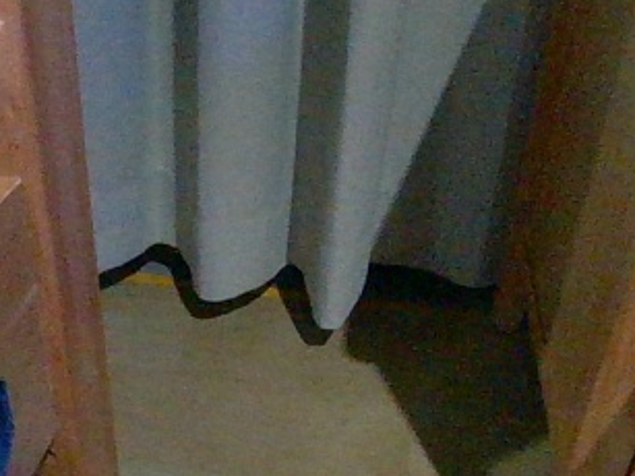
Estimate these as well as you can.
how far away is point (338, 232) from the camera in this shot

84.5 cm.

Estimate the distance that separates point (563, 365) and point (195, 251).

44.9 cm.

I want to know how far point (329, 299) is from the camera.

89.5 cm.

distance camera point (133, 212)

89.0 cm.

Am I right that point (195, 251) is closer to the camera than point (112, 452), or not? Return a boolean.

False

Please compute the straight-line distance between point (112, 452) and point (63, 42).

27.8 cm.

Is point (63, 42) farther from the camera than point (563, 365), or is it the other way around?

Point (563, 365).

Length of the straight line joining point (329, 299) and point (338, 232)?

8.7 cm.

